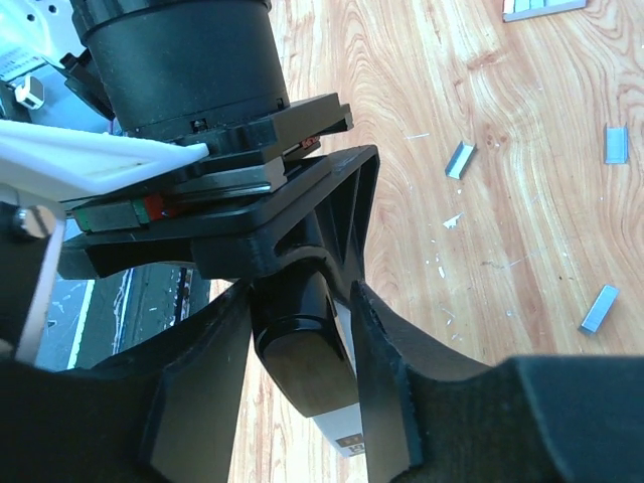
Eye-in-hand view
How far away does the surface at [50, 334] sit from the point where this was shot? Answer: 42.9 cm
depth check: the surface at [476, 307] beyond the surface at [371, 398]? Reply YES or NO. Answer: YES
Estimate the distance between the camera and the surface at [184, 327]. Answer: 9.8 cm
